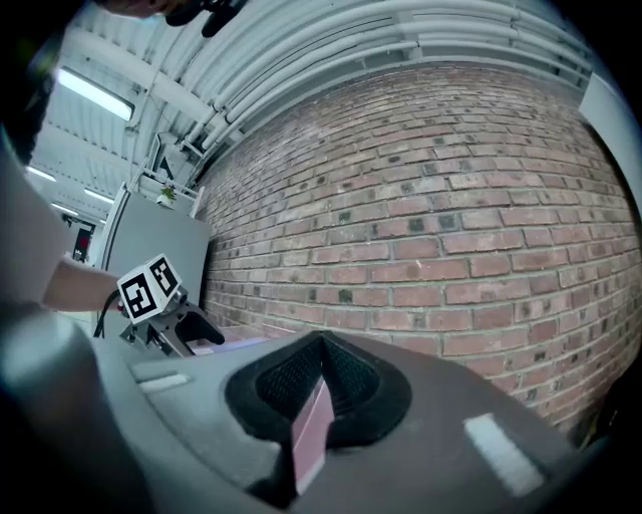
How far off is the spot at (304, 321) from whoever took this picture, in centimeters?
About 44.0 cm
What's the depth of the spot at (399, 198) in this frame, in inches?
About 15.2 in
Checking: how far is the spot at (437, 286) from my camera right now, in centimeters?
About 29.7 cm
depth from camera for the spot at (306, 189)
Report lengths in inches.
About 22.1 in
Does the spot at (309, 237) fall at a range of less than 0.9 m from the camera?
Yes
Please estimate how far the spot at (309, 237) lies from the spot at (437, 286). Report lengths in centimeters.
About 39.3 cm
